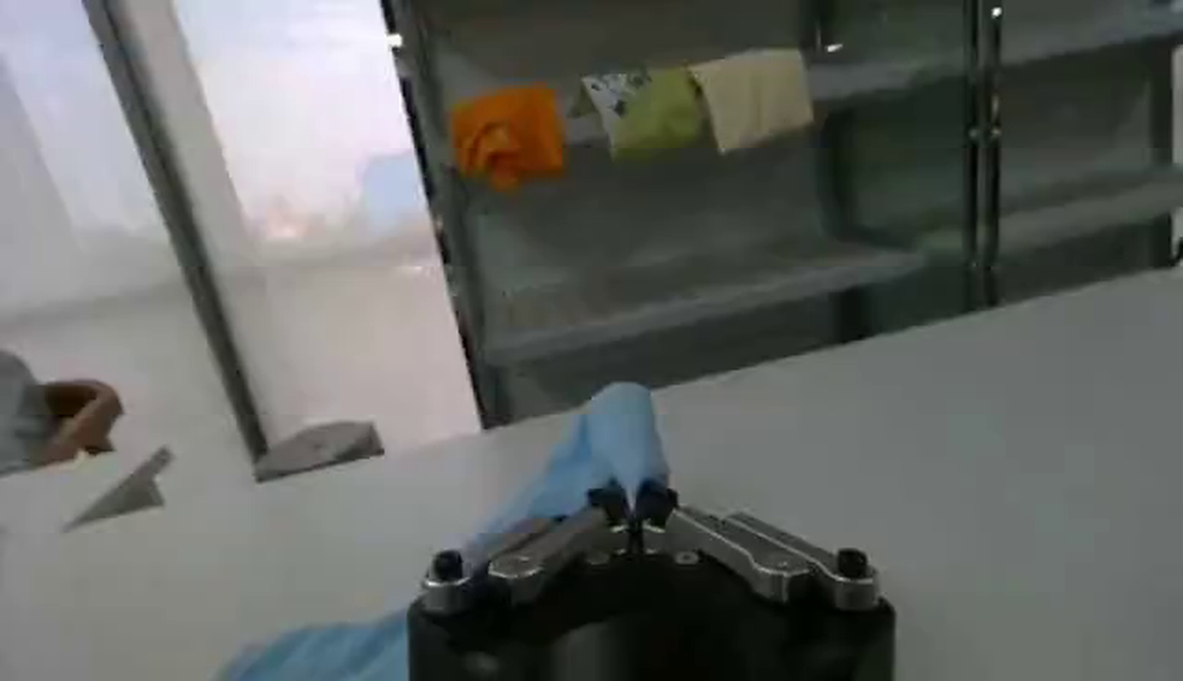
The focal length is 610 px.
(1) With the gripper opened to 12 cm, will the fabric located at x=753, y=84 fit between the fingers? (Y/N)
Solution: N
